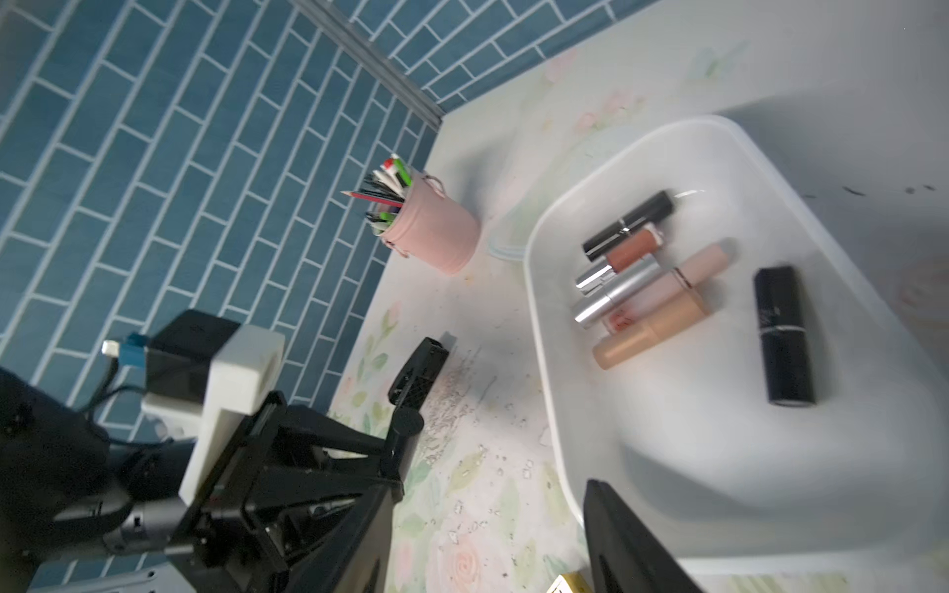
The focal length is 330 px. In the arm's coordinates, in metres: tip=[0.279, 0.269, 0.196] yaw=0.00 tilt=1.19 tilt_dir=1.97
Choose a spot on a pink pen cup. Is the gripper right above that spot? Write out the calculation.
Pink pen cup: at (433, 231)
Spot straight below the gripper: (691, 517)
Gap right in the image ≈ -0.192 m
Gap up in the image ≈ 0.300 m
Image right, in the arm's axes = (cos(yaw), sin(yaw)) = (cos(0.00), sin(0.00)) = (1.000, 0.000)
Image up, in the arm's axes = (-sin(yaw), cos(yaw)) = (0.000, 1.000)
Move = gap right × image right + gap up × image up = -0.192 × (1.000, 0.000) + 0.300 × (0.000, 1.000) = (-0.192, 0.300) m
Target = tip + move = (0.279, 0.269) + (-0.192, 0.300) = (0.087, 0.569) m
Distance to move = √((-0.192)² + 0.300²) = 0.356 m
Lined up (within 0.02 m)? 0.356 ≥ 0.02, so no
